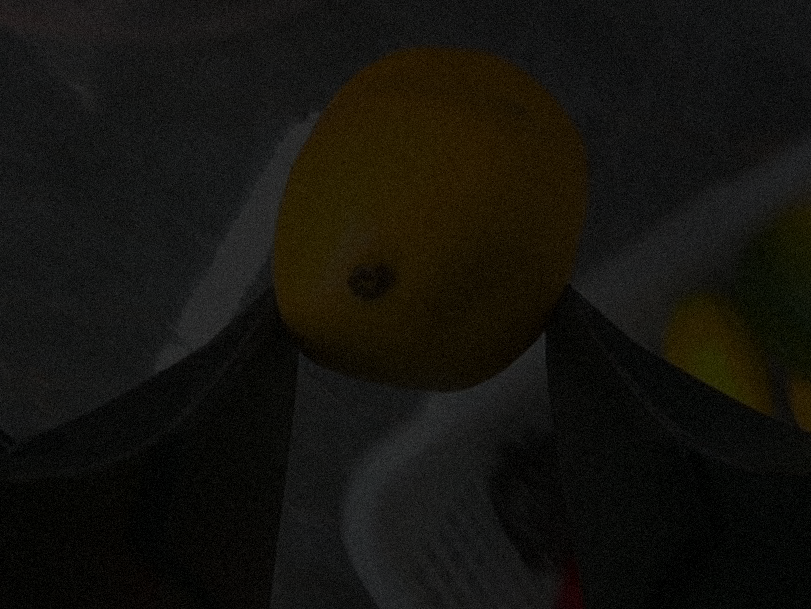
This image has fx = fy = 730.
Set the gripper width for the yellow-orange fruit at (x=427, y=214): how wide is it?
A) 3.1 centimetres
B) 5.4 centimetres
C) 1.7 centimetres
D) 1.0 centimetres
B)
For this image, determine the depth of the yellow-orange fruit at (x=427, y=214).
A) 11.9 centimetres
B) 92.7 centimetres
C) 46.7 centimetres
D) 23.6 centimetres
A)
